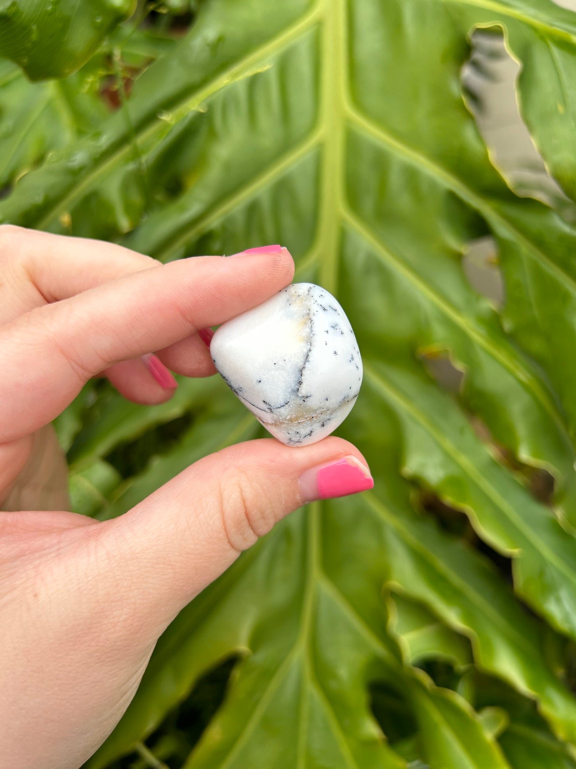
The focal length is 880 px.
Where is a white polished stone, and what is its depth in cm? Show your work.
Location: (292, 363)
Edges: (267, 300), (324, 437)
Size in pixels = √((324 − 267)² + (437 − 300)²) = 148 px
True size ≈ 2.5 cm
Depth = focal length × true size / size in pixels = 880 × 2.5 / 148 = 14.9 cm
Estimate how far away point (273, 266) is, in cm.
15.0
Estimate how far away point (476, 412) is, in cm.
18.9
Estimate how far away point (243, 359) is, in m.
0.147
